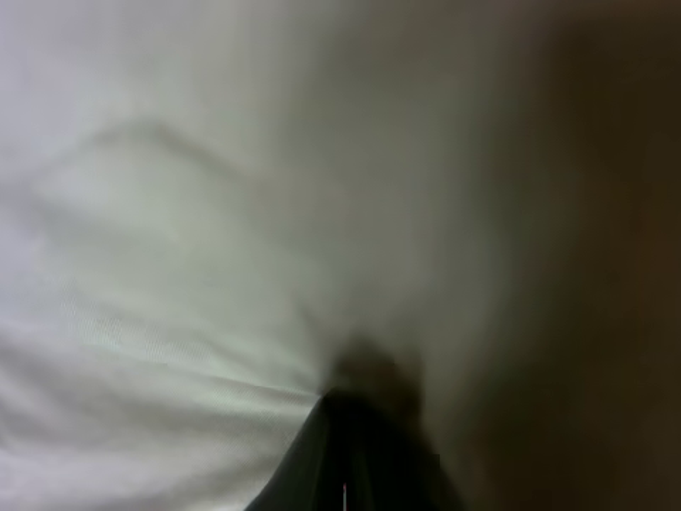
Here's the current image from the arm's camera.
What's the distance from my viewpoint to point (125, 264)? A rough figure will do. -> The depth of point (125, 264) is 106 mm.
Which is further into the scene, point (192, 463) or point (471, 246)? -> Ranking point (192, 463) and point (471, 246) by depth, the farther comes out as point (192, 463).
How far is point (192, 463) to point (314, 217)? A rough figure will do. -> As the crow flies, point (192, 463) to point (314, 217) is 99 mm.
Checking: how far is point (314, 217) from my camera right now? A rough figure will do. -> Along the camera's viewing axis, point (314, 217) is 79 mm out.
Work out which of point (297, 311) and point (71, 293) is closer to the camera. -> Of the two, point (297, 311) and point (71, 293), the one nearest the camera is point (297, 311).
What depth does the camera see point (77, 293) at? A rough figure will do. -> The image puts point (77, 293) at a depth of 121 mm.
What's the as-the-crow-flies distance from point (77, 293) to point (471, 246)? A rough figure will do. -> In the real scene, point (77, 293) and point (471, 246) are separated by 103 mm, point to point.
